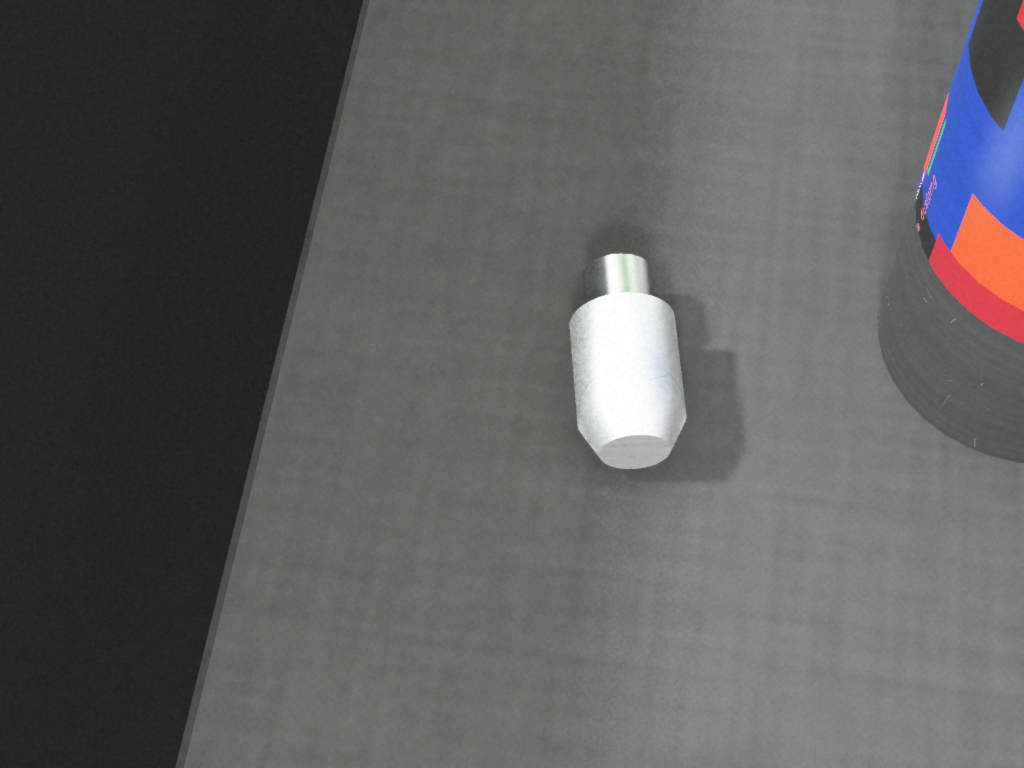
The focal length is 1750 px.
Estimate the distance from the camera to the plug located at column 626, row 364. Use meters. Digits only.
=> 0.337
Is it the case that pixel column 553, row 725 lies farther from the camera than pixel column 896, row 211?
=> No
Which has the larger distance to the camera, pixel column 333, row 591 or pixel column 83, row 639?
=> pixel column 83, row 639
How far from the plug located at column 626, row 364 is pixel column 613, row 353 (meters)? Digits only.
=> 0.004
